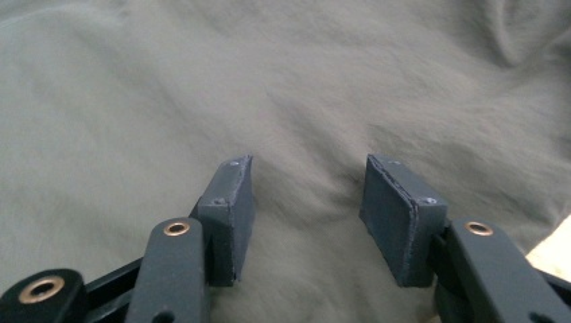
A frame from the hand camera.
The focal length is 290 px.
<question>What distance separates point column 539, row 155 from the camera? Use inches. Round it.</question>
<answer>approx. 5 inches</answer>
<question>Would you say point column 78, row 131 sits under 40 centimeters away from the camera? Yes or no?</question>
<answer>yes</answer>
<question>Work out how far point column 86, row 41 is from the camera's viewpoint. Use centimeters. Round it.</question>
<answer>approx. 19 centimeters</answer>
